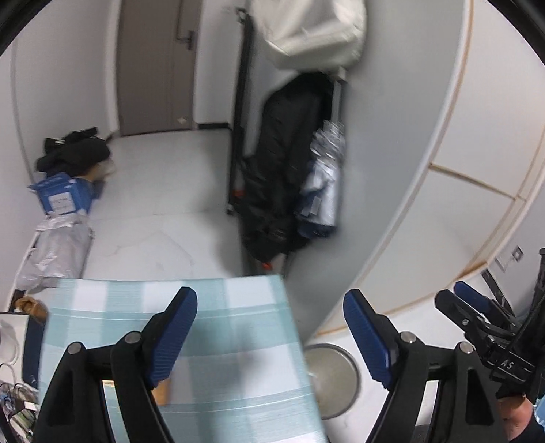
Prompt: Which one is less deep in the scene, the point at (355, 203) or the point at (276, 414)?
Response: The point at (276, 414).

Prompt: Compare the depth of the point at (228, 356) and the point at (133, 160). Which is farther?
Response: The point at (133, 160).

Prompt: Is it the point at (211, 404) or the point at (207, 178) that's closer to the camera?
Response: The point at (211, 404).

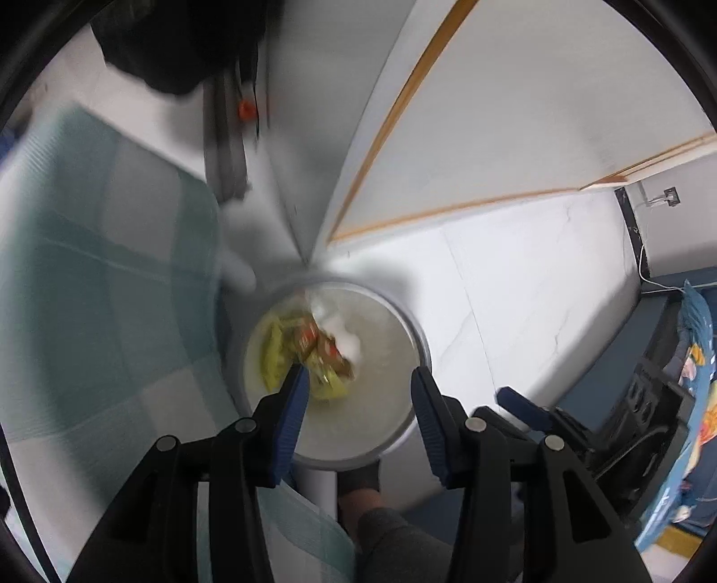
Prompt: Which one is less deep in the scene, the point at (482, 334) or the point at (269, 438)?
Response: The point at (269, 438).

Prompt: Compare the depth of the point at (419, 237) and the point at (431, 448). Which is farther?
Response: The point at (419, 237).

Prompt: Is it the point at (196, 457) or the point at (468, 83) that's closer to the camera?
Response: The point at (196, 457).

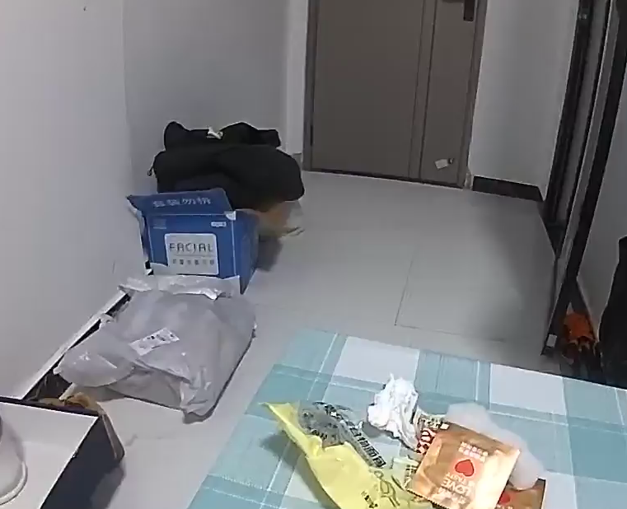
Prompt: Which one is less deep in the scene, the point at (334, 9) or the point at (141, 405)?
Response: The point at (141, 405).

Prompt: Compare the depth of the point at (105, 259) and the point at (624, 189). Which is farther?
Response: The point at (105, 259).

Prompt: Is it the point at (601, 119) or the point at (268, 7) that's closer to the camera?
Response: The point at (601, 119).

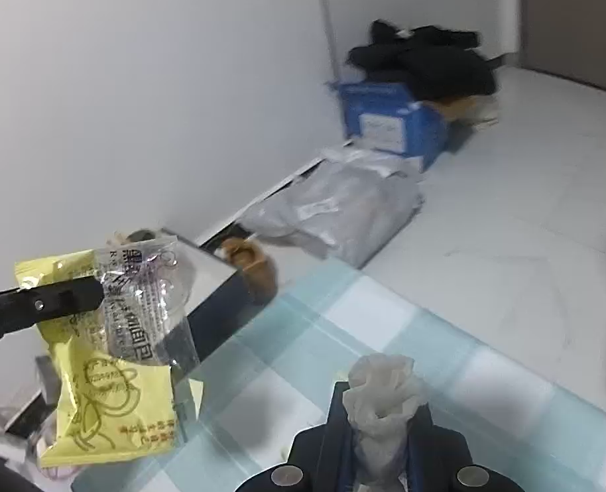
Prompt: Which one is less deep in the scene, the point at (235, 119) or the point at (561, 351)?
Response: The point at (561, 351).

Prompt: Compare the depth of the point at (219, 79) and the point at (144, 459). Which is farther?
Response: The point at (219, 79).

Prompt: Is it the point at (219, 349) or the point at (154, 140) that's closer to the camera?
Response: The point at (219, 349).

